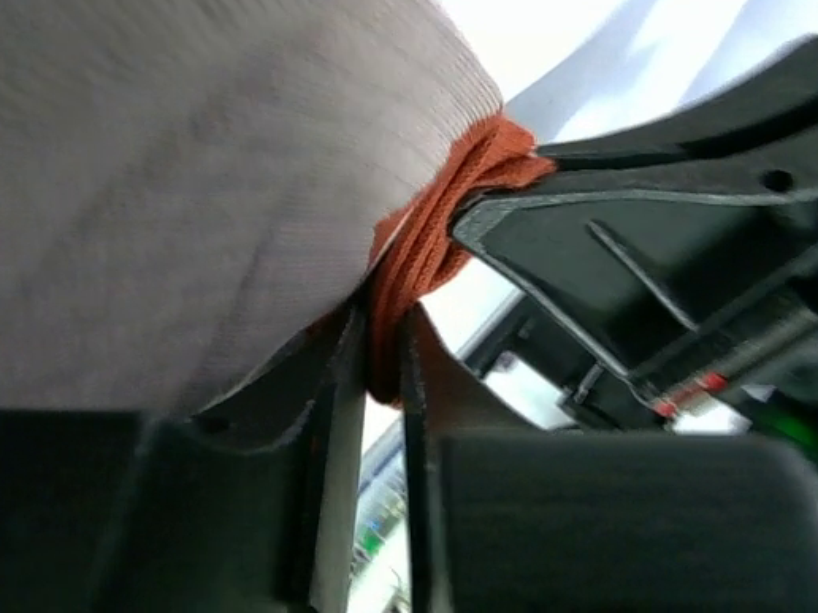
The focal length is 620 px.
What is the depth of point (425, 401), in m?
0.084
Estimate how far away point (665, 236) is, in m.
0.155
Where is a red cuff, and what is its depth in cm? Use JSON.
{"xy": [427, 251], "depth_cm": 14.1}
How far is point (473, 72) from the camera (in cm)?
13.0
